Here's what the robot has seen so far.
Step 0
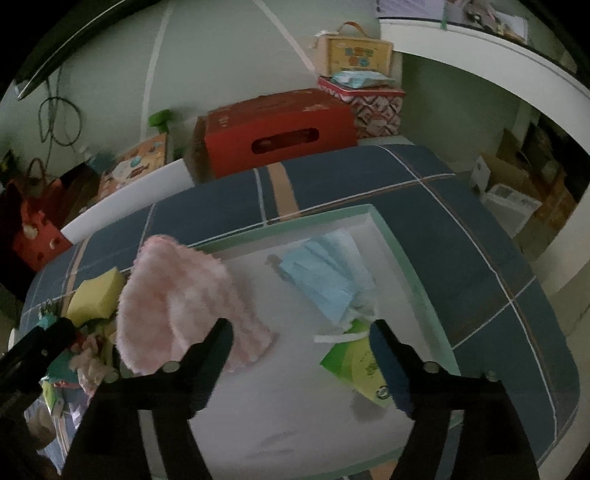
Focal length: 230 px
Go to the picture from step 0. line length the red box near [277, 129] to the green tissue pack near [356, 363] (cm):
45.0
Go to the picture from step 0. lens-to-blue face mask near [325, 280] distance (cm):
18.5
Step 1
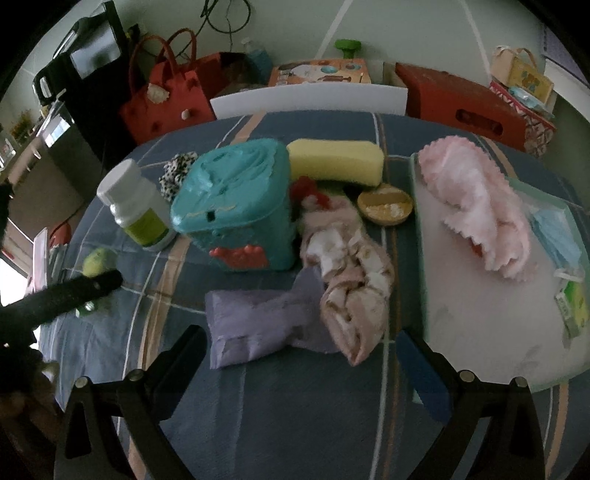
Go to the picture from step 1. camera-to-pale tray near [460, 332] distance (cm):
13.9
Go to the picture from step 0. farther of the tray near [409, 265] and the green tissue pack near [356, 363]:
tray
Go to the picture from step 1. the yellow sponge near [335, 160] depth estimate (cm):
18.9
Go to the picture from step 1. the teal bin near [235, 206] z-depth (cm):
12.2
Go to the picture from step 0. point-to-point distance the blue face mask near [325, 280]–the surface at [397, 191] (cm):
19.1
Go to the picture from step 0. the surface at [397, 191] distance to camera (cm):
28.7
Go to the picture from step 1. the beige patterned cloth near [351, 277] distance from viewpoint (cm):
14.8
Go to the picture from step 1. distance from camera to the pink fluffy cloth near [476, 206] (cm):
12.1
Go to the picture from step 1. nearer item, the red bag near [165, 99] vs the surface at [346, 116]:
surface at [346, 116]
